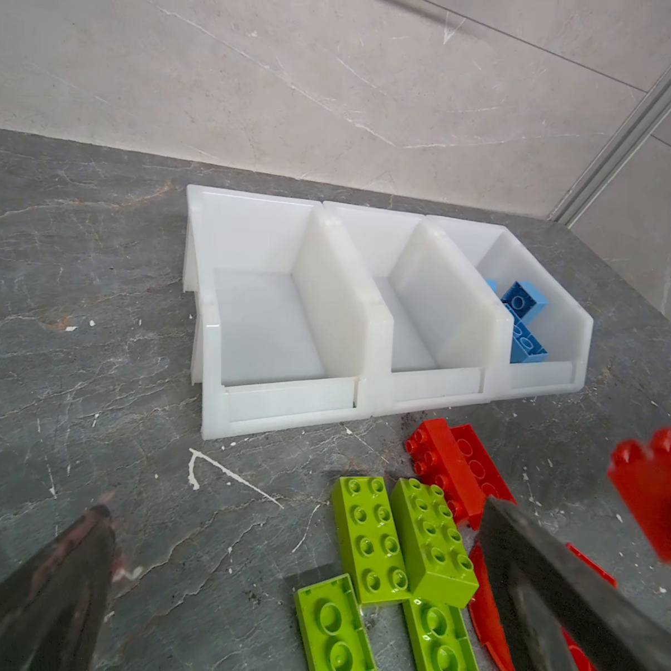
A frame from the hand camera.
Is 20 in forward too short, in the sense that the gripper's fingertips would stop short of the blue lego @ column 524, row 299? (Y/N) Answer: N.
Which side of the frame should the blue lego @ column 524, row 299 be slid toward to align with the gripper? Answer: Left.
Comparing the gripper with the small blue brick @ column 528, row 353, is the gripper the one farther to the right? (Y/N) Answer: N.
